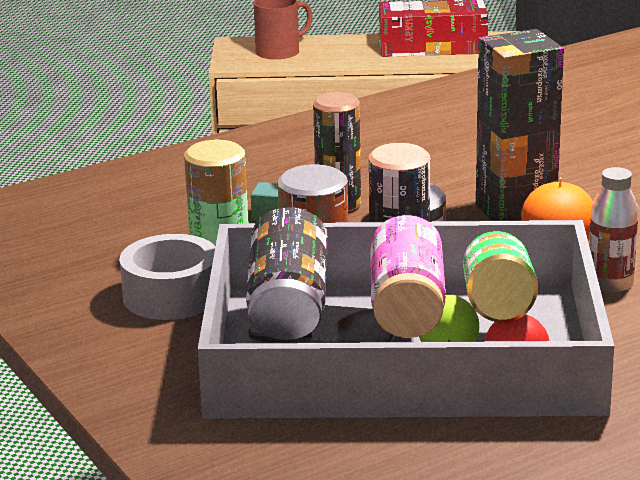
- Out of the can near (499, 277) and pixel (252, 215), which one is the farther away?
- pixel (252, 215)
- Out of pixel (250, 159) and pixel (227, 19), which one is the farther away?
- pixel (227, 19)
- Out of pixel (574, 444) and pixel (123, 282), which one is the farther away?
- pixel (123, 282)
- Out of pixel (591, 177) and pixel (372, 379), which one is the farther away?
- pixel (591, 177)
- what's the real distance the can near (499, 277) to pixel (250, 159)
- roughly 61 centimetres
